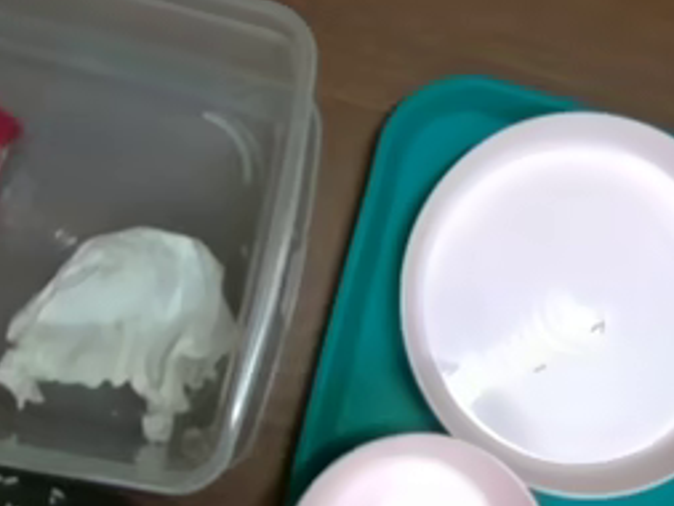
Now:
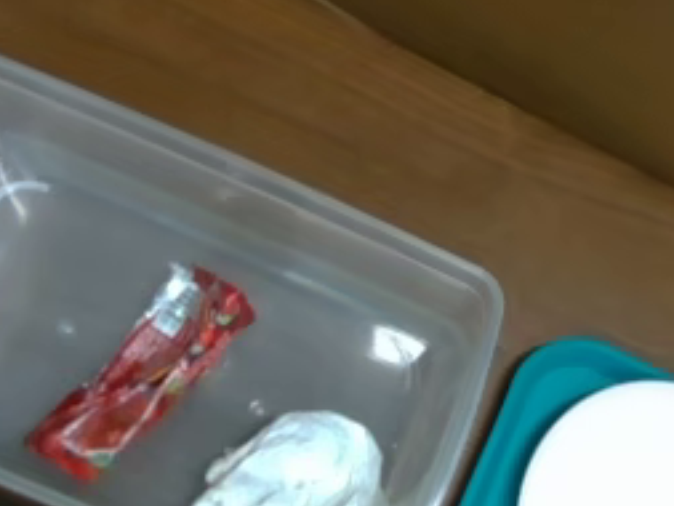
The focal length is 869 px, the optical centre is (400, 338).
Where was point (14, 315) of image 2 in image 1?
out of view
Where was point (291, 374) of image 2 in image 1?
[99, 183]
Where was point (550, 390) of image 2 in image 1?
[427, 149]
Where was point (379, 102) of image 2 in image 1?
out of view
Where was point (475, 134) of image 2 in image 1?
out of view
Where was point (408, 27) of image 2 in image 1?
out of view
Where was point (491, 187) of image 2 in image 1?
out of view
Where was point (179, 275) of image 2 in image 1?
out of view
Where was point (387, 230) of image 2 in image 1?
out of view
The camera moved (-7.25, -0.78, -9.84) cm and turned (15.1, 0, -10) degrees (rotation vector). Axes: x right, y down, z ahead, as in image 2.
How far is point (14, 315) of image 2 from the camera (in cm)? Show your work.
In image 1: out of view, so can't triangulate
Depth ≈ 49.4 cm
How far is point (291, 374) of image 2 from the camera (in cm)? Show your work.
In image 1: (99, 183)
Lens distortion: small
With the camera's turn undone = (99, 183) rotated by (-15.1, 0, 10) degrees = (116, 364)
Parallax in x = 116 - 291 = -175 px
Pixels from centre = 116 - 400 = -284 px
Depth = (focal length · move right - pixels from centre · move ahead) / parallax = (869 · (-7.25) - (-284) · (-9.84)) / (-175) = (-6300.25 - 2794.56) / (-175) = -9094.81 / (-175) = 52.0 cm
